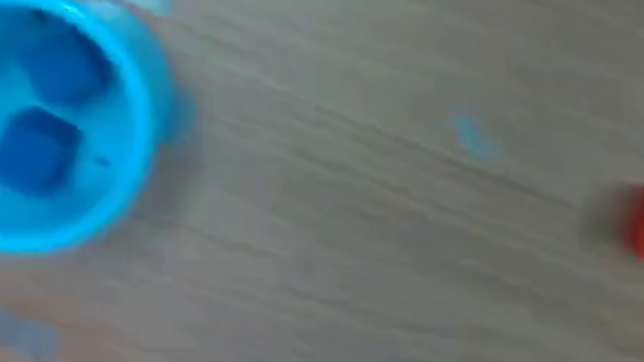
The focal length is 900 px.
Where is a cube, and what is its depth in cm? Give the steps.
Pixel: (36, 147)
Opposite edges: (17, 189), (54, 115)
Span in pixels = sqrt((54 - 17)^2 + (189 - 115)^2) = 83 px
Actual span: about 3.5 cm
Distance from the camera = focal length * actual span / span in pixels = 900 * 3.5 / 83 = 38.0 cm
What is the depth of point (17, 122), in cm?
37.7
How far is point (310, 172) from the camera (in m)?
0.40
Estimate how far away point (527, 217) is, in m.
0.41
